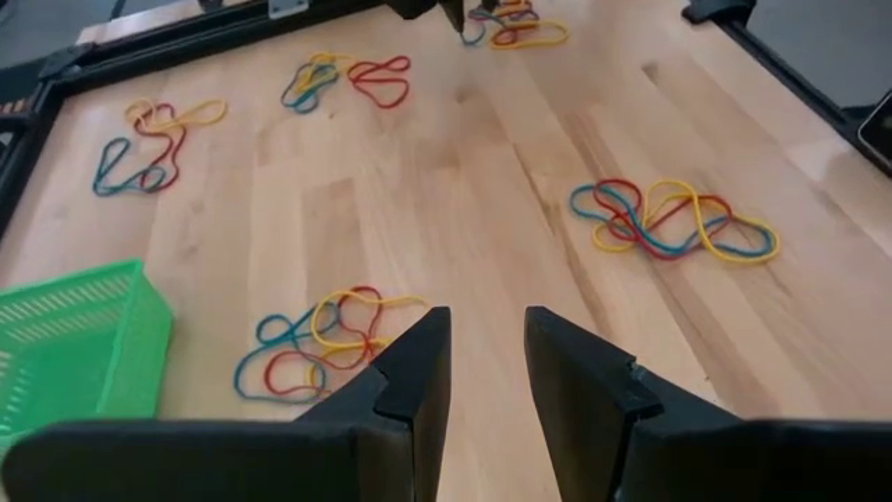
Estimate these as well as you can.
how far forward along the approach axis is the green basket near <85, 321> relative to the finger tips
1: 14.6 inches
2: 2.5 inches
3: 4.4 inches
4: 8.0 inches
Answer:
4
For the green basket near <85, 321>, what's the left/right correction for the gripper?
1: 11.3 inches left
2: 11.3 inches right
Answer:
1
